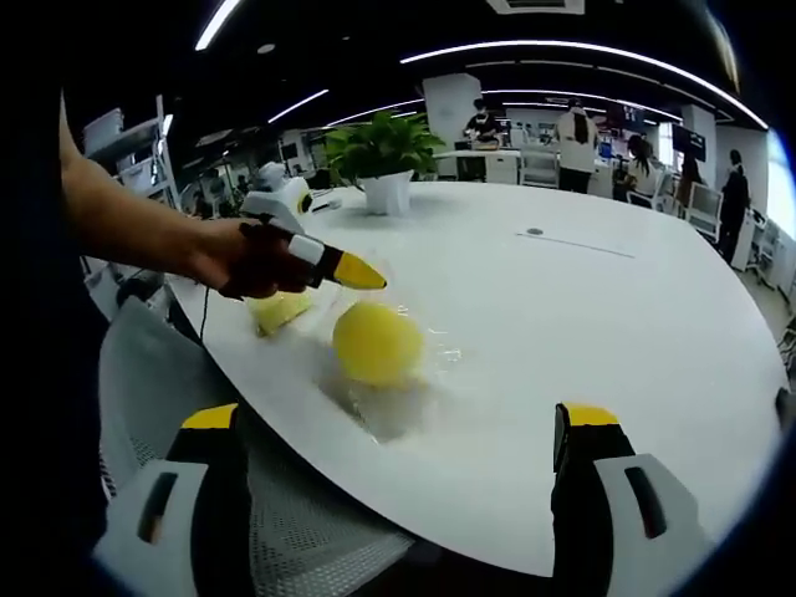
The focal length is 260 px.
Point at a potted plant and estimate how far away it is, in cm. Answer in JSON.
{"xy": [377, 154], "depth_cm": 67.0}
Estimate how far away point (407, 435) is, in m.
0.208
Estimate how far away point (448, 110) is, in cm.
435.4
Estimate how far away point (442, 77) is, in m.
3.994
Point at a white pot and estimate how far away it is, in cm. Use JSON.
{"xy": [386, 192], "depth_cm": 74.0}
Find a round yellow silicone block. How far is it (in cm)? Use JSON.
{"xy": [377, 342], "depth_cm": 22.6}
